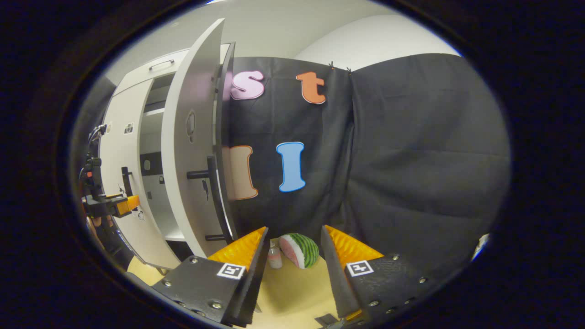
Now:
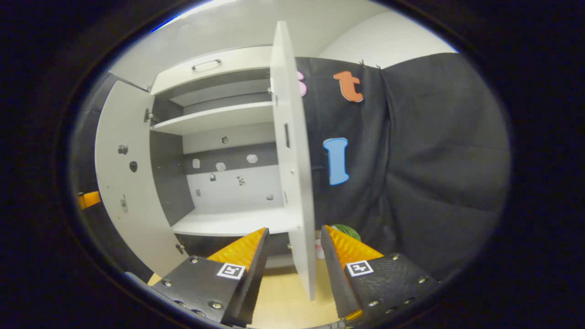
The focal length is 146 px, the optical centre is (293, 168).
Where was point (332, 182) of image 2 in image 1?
[285, 188]
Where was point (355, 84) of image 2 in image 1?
[319, 85]
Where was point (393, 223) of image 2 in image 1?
[357, 232]
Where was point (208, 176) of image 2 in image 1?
[157, 179]
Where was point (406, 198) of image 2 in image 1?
[370, 206]
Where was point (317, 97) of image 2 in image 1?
[275, 98]
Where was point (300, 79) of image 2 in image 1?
[258, 79]
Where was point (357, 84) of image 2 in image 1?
[320, 86]
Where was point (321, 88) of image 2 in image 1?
[280, 89]
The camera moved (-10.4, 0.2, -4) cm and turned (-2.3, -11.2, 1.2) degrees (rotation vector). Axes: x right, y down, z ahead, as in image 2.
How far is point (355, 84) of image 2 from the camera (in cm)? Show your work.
Match in image 1: (319, 85)
Lens distortion: too large to triangulate
Depth ≈ 68.6 cm
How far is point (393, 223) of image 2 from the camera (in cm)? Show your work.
Match in image 1: (357, 232)
Lens distortion: too large to triangulate
Depth ≈ 71.4 cm
